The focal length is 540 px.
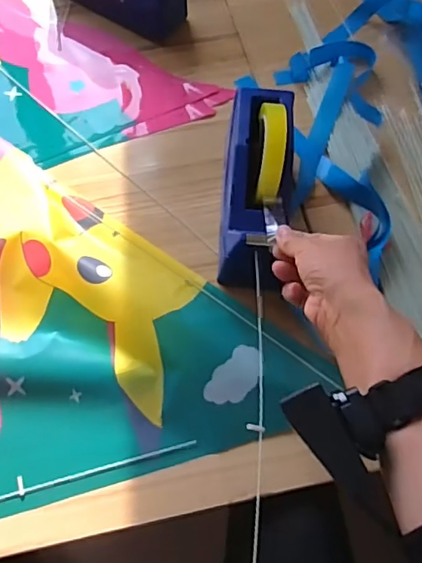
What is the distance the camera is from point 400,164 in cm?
67.4

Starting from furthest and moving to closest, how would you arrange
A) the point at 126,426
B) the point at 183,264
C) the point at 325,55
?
the point at 325,55 → the point at 183,264 → the point at 126,426

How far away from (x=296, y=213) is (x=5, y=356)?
363 millimetres

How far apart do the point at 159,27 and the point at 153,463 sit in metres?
0.551

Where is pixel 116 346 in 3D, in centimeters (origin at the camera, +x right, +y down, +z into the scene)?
(-9.7, 6.5, 53.9)

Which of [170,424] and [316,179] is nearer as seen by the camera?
[170,424]

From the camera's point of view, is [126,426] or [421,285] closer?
[126,426]

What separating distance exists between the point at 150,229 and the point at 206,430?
0.230 metres

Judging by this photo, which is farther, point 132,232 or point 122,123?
point 122,123

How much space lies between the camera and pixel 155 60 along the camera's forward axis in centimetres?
72.3

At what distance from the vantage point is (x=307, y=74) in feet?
2.369

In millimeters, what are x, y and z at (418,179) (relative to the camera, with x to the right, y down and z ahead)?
(246, -123, 663)

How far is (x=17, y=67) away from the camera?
2.305 ft

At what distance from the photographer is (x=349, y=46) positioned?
2.392ft

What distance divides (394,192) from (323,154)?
0.312 ft

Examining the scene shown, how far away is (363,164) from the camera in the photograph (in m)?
0.671

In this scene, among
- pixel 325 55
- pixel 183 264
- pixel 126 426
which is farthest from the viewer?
pixel 325 55

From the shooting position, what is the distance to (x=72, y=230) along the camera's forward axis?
1.855 ft

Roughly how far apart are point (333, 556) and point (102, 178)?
1.545ft

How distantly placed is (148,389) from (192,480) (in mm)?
93

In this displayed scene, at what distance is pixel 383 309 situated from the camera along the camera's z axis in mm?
371

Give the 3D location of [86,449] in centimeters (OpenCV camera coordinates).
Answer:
(-12.4, 16.4, 52.6)

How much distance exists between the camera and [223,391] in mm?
533
